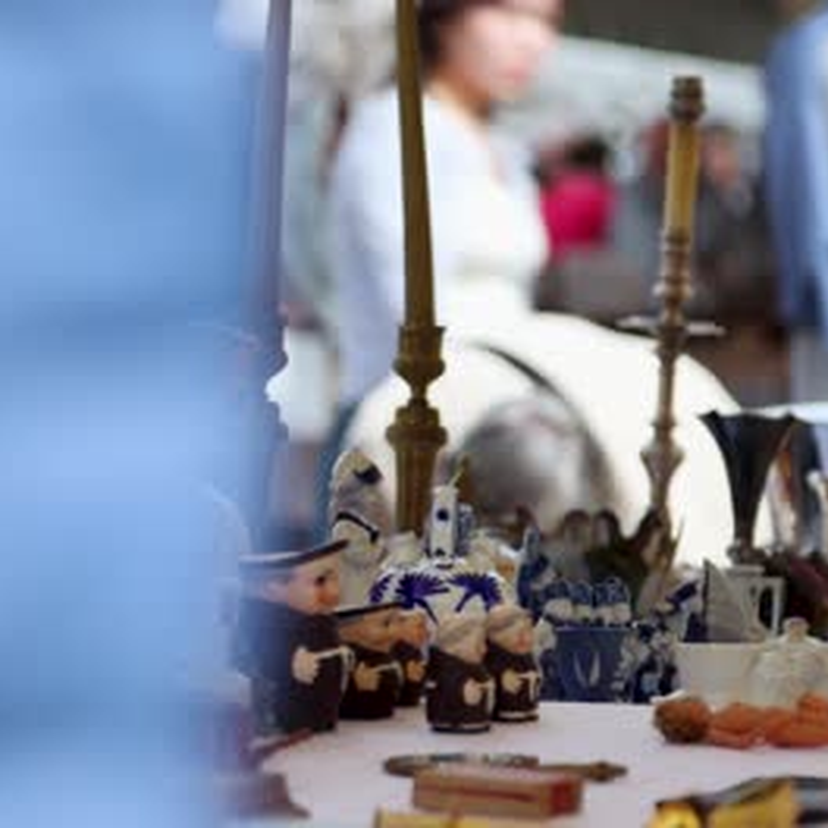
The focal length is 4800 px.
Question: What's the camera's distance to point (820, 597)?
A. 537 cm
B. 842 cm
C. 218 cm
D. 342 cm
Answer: D. 342 cm

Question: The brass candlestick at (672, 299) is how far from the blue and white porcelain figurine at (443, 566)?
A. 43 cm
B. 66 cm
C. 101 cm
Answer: C. 101 cm

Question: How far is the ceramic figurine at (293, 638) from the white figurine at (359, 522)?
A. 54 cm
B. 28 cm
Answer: B. 28 cm

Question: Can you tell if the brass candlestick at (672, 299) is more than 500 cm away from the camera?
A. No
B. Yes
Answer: A. No

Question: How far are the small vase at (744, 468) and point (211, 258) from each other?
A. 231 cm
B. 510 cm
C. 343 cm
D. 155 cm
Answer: D. 155 cm

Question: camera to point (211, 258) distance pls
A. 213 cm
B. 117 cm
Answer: A. 213 cm

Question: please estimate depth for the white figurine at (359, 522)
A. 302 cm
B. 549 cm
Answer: A. 302 cm

